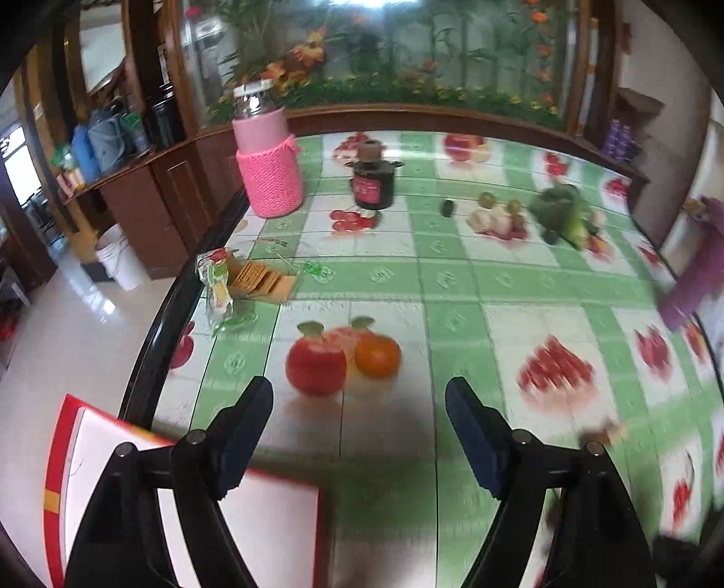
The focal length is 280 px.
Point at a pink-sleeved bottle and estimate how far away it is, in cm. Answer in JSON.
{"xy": [267, 149], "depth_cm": 27.9}
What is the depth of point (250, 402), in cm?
9.1
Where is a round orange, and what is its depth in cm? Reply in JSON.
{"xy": [378, 356], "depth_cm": 20.9}
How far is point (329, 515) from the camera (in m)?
0.145
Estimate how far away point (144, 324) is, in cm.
117.1
